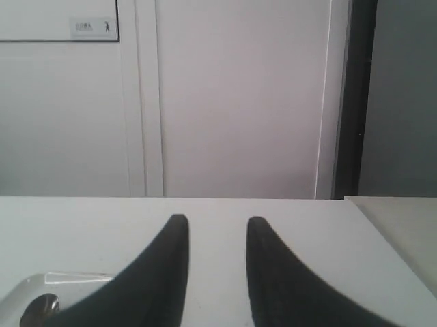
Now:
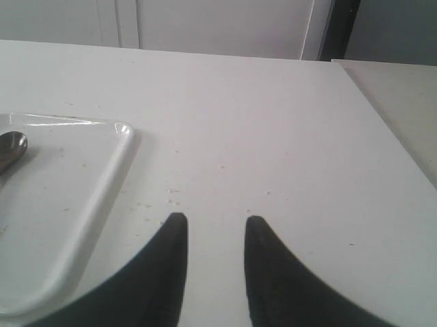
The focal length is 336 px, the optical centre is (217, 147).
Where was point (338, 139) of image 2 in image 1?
[362, 286]
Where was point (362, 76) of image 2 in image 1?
[377, 213]
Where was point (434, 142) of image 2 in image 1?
out of view
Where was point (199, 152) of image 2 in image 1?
[222, 307]
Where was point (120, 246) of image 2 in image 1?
out of view
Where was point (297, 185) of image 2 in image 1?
out of view
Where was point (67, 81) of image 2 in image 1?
[98, 234]
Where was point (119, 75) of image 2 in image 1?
[146, 225]
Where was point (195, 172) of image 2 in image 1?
out of view
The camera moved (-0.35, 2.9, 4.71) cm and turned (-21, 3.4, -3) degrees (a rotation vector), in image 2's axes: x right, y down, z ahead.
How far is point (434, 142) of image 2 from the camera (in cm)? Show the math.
Match in image 1: out of view, so can't triangulate
Estimated depth ≈ 45.7 cm
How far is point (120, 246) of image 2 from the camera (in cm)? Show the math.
Match in image 1: out of view, so can't triangulate
Estimated depth ≈ 29.9 cm
